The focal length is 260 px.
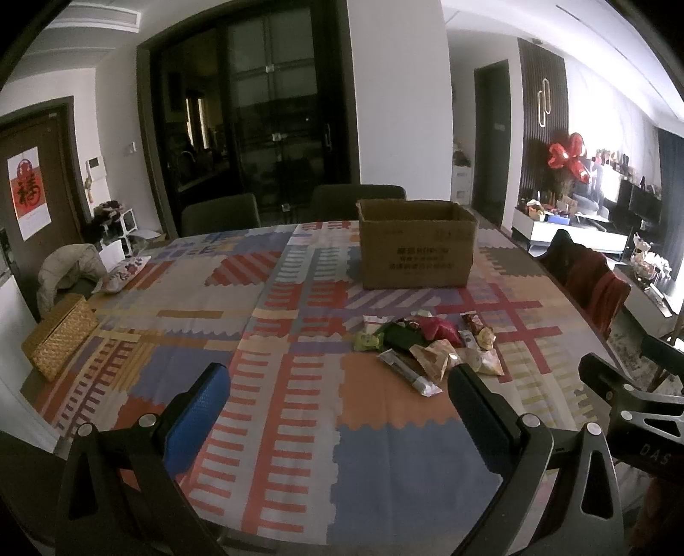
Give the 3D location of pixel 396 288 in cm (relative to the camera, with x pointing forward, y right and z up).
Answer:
(54.4, 12.2, 0.4)

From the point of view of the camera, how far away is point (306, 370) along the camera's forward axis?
38.5cm

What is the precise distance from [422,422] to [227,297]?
475mm

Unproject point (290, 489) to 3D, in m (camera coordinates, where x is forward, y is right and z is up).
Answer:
(0.233, -0.056, -0.226)

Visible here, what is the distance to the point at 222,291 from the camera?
587mm

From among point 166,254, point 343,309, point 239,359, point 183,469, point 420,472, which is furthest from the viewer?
point 166,254

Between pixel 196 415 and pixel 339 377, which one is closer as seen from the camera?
pixel 196 415

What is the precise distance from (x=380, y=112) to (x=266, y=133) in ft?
2.471

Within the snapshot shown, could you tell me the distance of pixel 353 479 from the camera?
0.242m

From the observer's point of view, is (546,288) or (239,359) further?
(546,288)

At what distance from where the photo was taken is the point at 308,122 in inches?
56.32

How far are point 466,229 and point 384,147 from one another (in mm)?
1225

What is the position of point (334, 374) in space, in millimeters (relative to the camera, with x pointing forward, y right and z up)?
(375, -7, -123)

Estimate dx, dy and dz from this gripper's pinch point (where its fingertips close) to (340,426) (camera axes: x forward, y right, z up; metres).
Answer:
(0.173, 0.003, -0.138)

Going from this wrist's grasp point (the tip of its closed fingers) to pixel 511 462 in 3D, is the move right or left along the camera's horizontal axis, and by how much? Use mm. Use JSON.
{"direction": "right", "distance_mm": 50}

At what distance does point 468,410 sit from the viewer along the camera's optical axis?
0.278ft

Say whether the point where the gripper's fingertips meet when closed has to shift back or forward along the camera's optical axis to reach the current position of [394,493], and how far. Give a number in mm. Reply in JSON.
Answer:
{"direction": "forward", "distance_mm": 92}

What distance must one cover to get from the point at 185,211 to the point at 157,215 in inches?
42.46

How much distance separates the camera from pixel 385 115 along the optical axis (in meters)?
1.298

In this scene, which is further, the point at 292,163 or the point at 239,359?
the point at 292,163

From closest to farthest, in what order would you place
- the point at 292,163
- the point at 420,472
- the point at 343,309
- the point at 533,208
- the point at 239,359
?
the point at 420,472
the point at 239,359
the point at 343,309
the point at 292,163
the point at 533,208

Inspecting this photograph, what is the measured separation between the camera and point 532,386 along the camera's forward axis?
304 millimetres

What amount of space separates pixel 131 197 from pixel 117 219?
23.1cm

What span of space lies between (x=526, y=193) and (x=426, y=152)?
161.4 cm

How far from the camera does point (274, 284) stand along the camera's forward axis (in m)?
0.593

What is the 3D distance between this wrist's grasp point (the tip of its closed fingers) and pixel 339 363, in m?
0.273

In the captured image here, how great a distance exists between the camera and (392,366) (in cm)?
36.6
